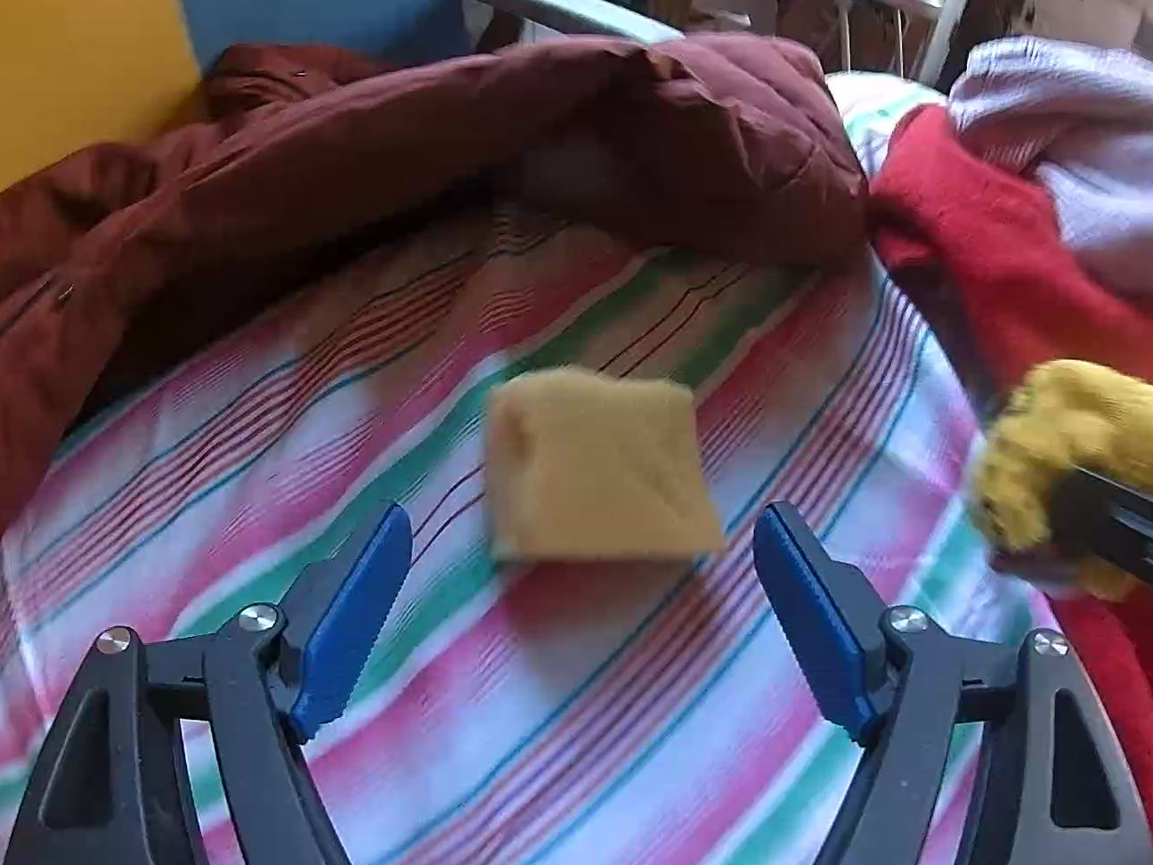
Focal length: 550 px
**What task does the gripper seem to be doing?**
Picking up or placing an object

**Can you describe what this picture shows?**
A gripper with blue-padded fingers is over a striped cloth with a tan block-like object on it, surrounded by a maroon padded item, red fabric and something fuzzy and yellow.

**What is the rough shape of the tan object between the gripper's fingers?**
Roughly rectangular, like a block

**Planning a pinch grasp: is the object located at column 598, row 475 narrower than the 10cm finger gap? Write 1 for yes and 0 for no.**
1

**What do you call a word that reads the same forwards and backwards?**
A palindrome

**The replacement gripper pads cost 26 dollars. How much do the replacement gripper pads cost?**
26 dollars

